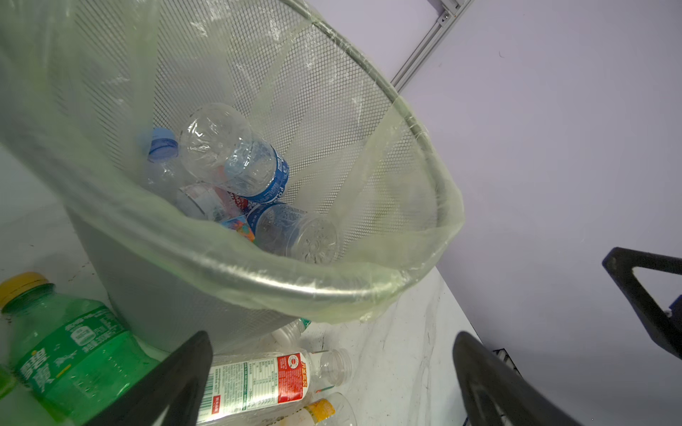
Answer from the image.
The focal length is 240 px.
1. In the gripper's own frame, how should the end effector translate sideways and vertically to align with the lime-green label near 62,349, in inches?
Go 8.3 in left and 3.5 in down.
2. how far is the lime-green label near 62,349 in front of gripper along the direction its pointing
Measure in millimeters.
Roughly 63 mm.
